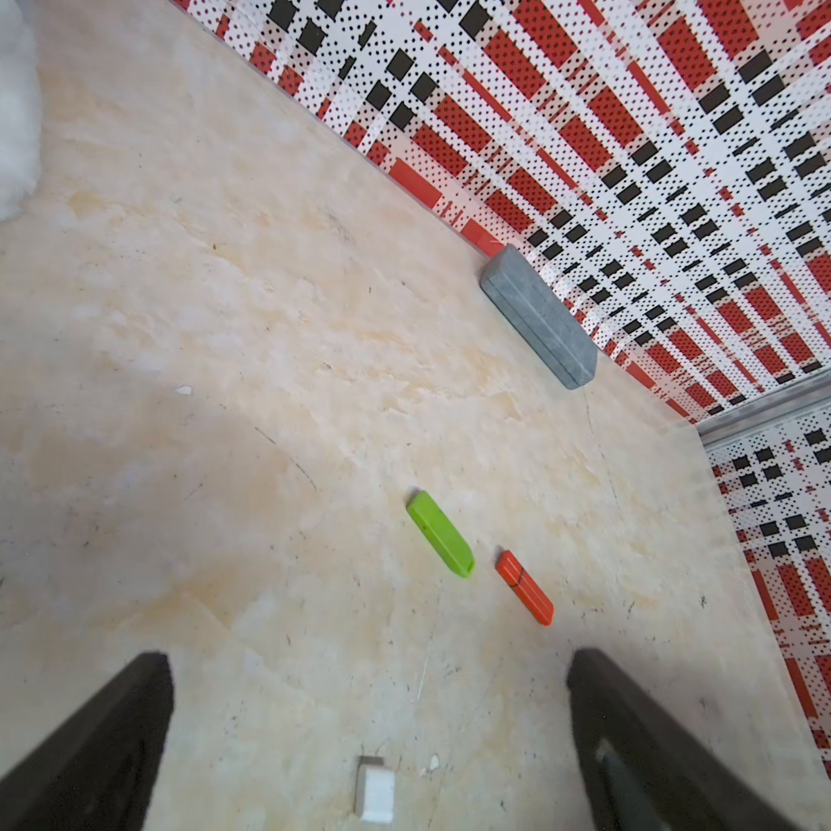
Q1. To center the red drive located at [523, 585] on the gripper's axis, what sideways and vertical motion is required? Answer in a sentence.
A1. Shift 11.2 centimeters right and 16.8 centimeters down.

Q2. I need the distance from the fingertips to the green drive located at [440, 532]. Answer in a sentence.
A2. That's about 21.6 centimeters.

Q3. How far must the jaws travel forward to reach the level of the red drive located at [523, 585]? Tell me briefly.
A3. 18.4 centimeters or so.

